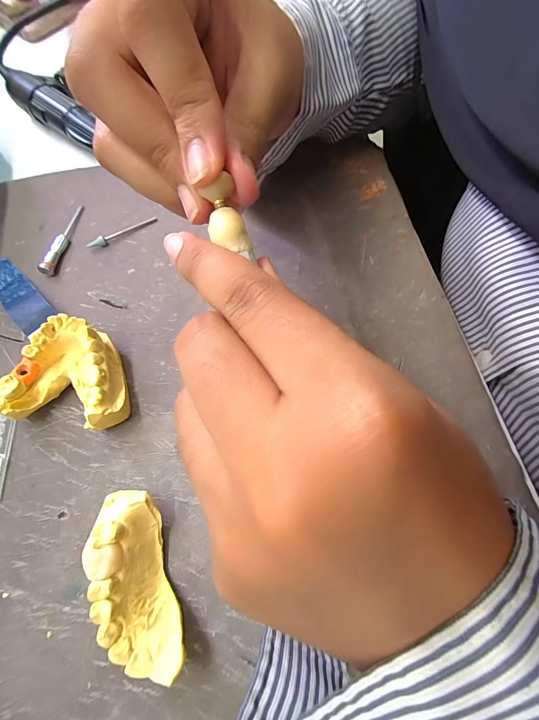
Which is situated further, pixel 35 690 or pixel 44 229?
pixel 44 229

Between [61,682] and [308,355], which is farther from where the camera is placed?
[61,682]

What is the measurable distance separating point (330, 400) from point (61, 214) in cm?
26.5

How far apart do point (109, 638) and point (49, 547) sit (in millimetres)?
58

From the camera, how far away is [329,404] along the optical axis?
62mm

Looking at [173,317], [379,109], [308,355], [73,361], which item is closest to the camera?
[308,355]

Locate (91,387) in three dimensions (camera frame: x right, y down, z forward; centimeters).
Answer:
(-8.8, 1.3, 16.8)

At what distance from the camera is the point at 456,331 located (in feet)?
0.65

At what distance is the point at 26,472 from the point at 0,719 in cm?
9.7

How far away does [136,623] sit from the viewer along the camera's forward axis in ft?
0.44

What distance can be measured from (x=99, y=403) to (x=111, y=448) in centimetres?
2.9

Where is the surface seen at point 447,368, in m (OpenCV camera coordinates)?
(0.099, 0.005, 0.189)

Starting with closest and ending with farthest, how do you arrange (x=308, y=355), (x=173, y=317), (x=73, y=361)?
(x=308, y=355)
(x=73, y=361)
(x=173, y=317)

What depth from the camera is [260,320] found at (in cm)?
7.9

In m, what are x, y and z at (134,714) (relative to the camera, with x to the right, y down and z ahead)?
(-0.054, 0.142, 0.137)

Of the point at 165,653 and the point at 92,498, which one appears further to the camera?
the point at 92,498

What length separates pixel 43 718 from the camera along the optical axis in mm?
138

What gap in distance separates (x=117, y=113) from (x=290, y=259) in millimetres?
136

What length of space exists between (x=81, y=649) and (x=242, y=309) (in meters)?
0.17

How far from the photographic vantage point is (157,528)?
155 millimetres

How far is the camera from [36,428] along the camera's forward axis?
0.18 metres

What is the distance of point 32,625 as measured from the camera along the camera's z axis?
0.492ft

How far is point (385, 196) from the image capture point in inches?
9.38
